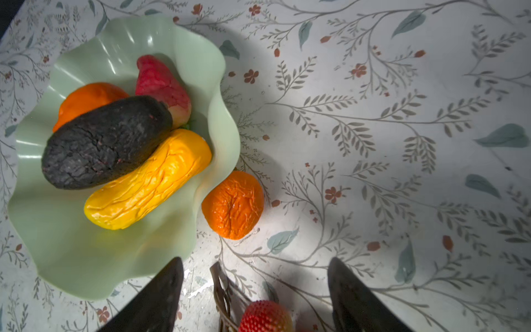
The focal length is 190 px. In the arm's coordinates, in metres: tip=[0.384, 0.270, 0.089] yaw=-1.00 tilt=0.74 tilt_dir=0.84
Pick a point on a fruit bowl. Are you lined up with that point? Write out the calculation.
Fruit bowl: pixel (85, 257)
Where the gripper would land if lowered straight down: (275, 242)
Offset right in the image ≈ -0.159 m
Offset up in the image ≈ -0.011 m
Image right, in the arm's axes = (cos(yaw), sin(yaw)) = (cos(-1.00), sin(-1.00)) = (0.540, -0.841)
Image up, in the arm's axes = (-sin(yaw), cos(yaw)) = (0.841, 0.540)
Move = offset right × image right + offset up × image up = -0.159 × (0.540, -0.841) + (-0.011) × (0.841, 0.540) = (-0.095, 0.128) m
Goal = tip + move = (0.384, 0.270) + (-0.095, 0.128) = (0.289, 0.398) m
Distance to move = √((-0.095)² + 0.128²) = 0.159 m
Lined up (within 0.02 m)? 0.159 ≥ 0.02, so no
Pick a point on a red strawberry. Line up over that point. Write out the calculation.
Red strawberry: pixel (266, 317)
Where the gripper would land if lowered straight down: (275, 242)
Offset right in the image ≈ -0.002 m
Offset up in the image ≈ -0.039 m
Image right, in the arm's axes = (cos(yaw), sin(yaw)) = (cos(-1.00), sin(-1.00)) = (0.540, -0.841)
Image up, in the arm's axes = (-sin(yaw), cos(yaw)) = (0.841, 0.540)
Move = offset right × image right + offset up × image up = -0.002 × (0.540, -0.841) + (-0.039) × (0.841, 0.540) = (-0.034, -0.019) m
Goal = tip + move = (0.384, 0.270) + (-0.034, -0.019) = (0.350, 0.251) m
Distance to move = √((-0.034)² + (-0.019)²) = 0.039 m
Already lined up (within 0.02 m)? 0.039 ≥ 0.02, so no
